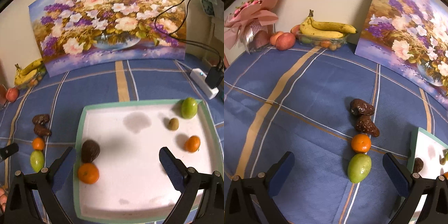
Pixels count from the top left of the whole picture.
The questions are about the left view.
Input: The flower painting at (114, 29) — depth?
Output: 27.9 centimeters
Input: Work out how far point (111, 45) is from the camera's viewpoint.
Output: 32.2 centimeters
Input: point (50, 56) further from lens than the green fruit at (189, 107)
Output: yes
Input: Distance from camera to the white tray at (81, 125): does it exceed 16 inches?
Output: no
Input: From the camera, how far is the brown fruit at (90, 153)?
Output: 17.3 centimeters
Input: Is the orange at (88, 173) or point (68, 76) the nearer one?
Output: the orange at (88, 173)
